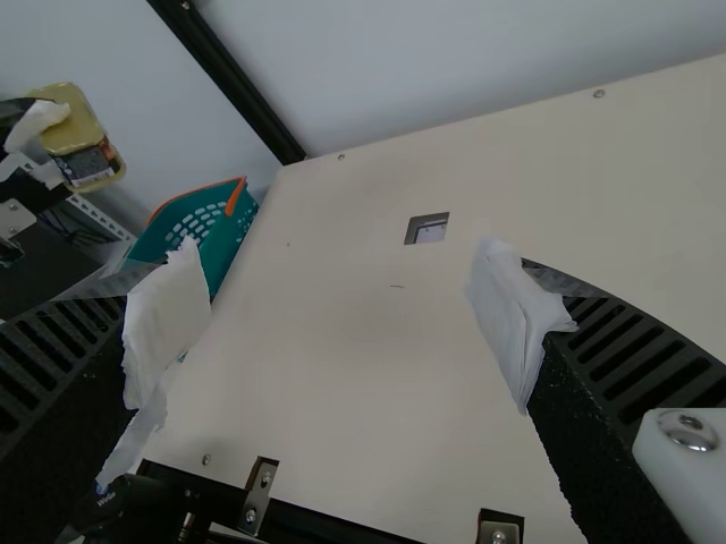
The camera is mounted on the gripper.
The range offset of the spot at <490, 67> beyond the spot at <668, 236> is 0.220 m.
Straight-line distance, the spot at <184, 458> to the spot at <708, 218>: 0.696 m.
Relative to the camera, the spot at <250, 198> sits at a depth of 0.896 m.
